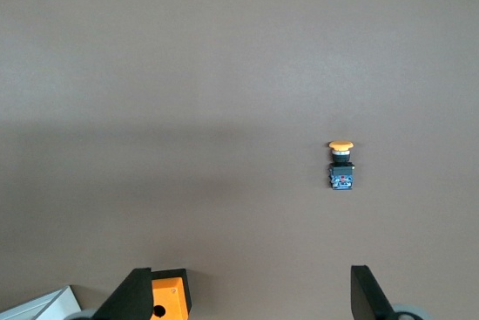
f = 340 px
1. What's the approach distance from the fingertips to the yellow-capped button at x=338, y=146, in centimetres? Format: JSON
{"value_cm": 38.3}
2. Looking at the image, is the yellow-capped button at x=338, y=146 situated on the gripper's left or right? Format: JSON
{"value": "right"}
